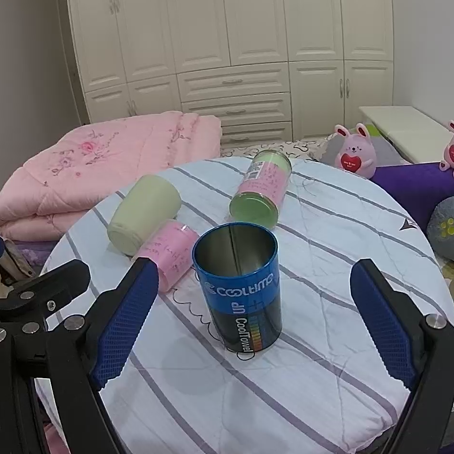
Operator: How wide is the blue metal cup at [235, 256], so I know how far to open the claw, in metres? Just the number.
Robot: 0.058
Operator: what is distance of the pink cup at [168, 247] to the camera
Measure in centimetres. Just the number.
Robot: 31.3
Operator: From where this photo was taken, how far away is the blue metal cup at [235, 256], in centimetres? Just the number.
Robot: 25.2
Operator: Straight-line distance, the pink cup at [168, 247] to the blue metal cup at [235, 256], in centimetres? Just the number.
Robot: 9.9
